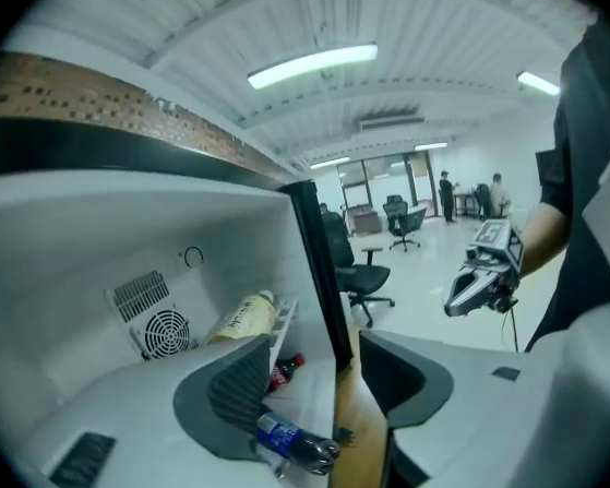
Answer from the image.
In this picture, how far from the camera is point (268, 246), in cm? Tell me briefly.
The camera sees point (268, 246) at a depth of 33.1 centimeters.

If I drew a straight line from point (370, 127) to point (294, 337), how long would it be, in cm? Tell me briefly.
Straight-line distance, point (370, 127) to point (294, 337): 425.8 centimeters.

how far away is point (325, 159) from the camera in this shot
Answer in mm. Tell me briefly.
Point (325, 159) has a depth from the camera of 4310 millimeters.

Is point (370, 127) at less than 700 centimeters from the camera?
yes

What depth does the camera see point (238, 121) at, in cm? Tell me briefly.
The depth of point (238, 121) is 232.8 centimeters.

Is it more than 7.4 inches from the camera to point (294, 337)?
yes

